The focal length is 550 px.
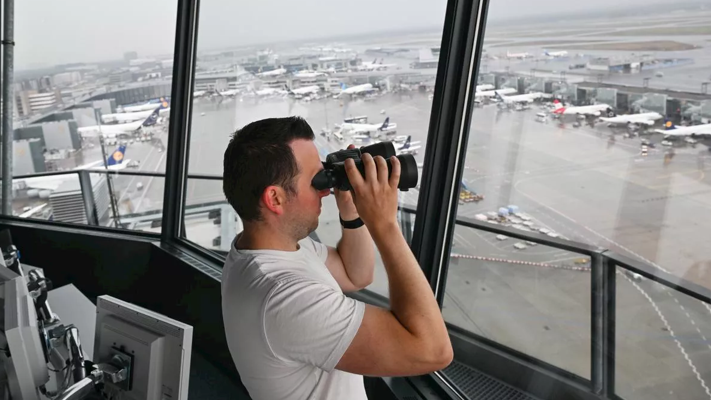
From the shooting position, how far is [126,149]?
3925 millimetres

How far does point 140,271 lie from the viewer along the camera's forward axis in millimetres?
3794

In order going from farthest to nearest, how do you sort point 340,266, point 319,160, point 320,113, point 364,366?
point 320,113
point 340,266
point 319,160
point 364,366

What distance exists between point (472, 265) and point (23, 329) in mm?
1516

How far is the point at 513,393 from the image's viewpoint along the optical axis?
2020 millimetres

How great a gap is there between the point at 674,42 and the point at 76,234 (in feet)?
12.8

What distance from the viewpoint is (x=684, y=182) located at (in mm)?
1429

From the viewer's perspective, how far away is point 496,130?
1953 mm

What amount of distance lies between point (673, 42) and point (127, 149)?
3.50 m

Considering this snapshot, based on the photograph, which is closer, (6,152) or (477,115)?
(477,115)

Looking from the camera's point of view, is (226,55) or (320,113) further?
(226,55)

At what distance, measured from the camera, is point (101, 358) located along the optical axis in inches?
51.2

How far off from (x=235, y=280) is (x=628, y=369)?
3.98 ft

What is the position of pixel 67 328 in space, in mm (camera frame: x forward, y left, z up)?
(1615, 860, -385)

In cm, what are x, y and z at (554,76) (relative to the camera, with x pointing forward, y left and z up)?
(174, -63, 39)

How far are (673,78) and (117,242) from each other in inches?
139

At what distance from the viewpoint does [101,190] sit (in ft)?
13.6

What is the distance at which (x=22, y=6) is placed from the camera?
4.13m

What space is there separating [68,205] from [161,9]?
182 cm

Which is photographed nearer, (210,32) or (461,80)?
(461,80)

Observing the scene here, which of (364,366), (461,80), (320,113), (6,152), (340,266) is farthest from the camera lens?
(6,152)

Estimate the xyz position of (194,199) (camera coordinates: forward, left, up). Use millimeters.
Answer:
(3606, 1070, 2)

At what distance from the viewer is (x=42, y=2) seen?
159 inches
